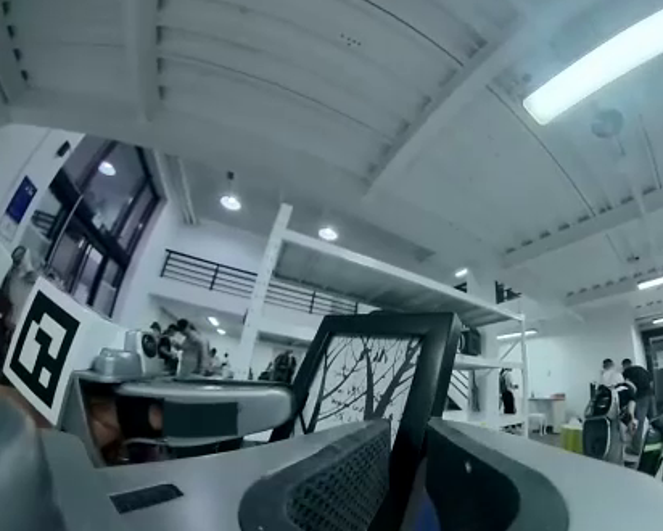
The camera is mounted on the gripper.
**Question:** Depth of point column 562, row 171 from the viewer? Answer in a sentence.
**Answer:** In camera coordinates, point column 562, row 171 has a depth of 1366 mm.

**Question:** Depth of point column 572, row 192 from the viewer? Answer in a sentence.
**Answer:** In camera coordinates, point column 572, row 192 has a depth of 1468 mm.

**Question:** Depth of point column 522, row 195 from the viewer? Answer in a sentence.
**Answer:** In camera coordinates, point column 522, row 195 has a depth of 1758 mm.

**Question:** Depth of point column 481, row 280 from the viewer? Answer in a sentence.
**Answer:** In camera coordinates, point column 481, row 280 has a depth of 2342 mm.

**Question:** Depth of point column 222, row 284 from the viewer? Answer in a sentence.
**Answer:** In camera coordinates, point column 222, row 284 has a depth of 7210 mm.

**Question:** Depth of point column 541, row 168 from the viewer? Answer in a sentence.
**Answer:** In camera coordinates, point column 541, row 168 has a depth of 1447 mm.

